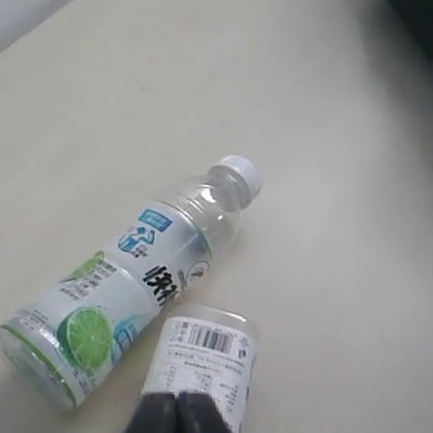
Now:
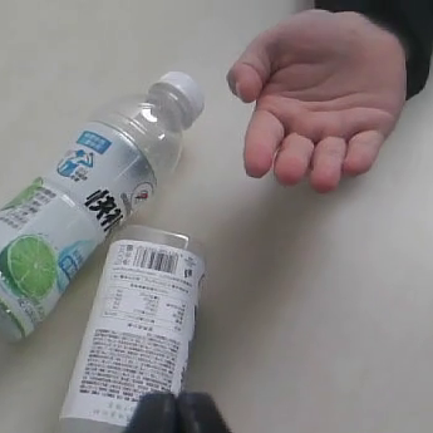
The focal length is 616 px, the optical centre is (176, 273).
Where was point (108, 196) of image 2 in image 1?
[166, 272]
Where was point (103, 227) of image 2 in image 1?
[159, 302]
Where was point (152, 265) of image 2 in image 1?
[206, 343]
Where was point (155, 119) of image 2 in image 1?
[213, 200]
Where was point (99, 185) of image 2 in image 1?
[158, 261]
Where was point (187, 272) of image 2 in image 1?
[241, 353]
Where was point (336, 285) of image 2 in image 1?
[392, 373]
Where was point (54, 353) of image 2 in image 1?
[103, 426]
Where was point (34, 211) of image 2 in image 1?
[94, 284]
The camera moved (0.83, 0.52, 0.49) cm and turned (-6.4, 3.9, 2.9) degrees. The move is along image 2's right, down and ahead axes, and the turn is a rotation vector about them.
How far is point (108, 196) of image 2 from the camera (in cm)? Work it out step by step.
Match in image 1: (166, 272)
Lens distortion: small
Without the rotation = (166, 272) rotated by (6.4, -3.9, -2.9) degrees = (122, 204)
Disparity in x = 122 − 108 = 14 px
Pixels from centre = 122 − 176 = -54 px
Depth = (focal length × move right − pixels from centre × move ahead) ÷ disparity = (616 × 0.83 − (-54) × 0.49) ÷ 14 = (511.28 − (-26.46)) ÷ 14 = 537.74 ÷ 14 = 38.4 cm
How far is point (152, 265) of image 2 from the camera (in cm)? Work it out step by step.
Match in image 1: (206, 343)
Lens distortion: small
Without the rotation = (206, 343) rotated by (6.4, -3.9, -2.9) degrees = (166, 273)
Disparity in x = 166 − 152 = 14 px
Pixels from centre = 166 − 176 = -10 px
Depth = (focal length × move right − pixels from centre × move ahead) ÷ disparity = (616 × 0.83 − (-10) × 0.49) ÷ 14 = (511.28 − (-4.9)) ÷ 14 = 516.18 ÷ 14 = 36.9 cm
